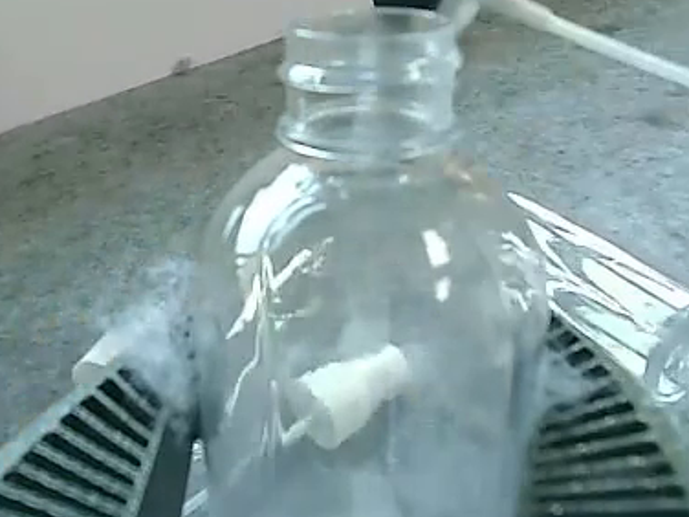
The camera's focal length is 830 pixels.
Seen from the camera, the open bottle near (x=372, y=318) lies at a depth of 99 mm.
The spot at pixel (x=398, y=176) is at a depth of 97 mm.
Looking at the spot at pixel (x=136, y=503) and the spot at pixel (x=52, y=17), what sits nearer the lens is the spot at pixel (x=136, y=503).
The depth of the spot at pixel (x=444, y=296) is 101 mm.
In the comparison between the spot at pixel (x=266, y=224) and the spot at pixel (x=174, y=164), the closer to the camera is the spot at pixel (x=266, y=224).
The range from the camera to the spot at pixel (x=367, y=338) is 99 mm.
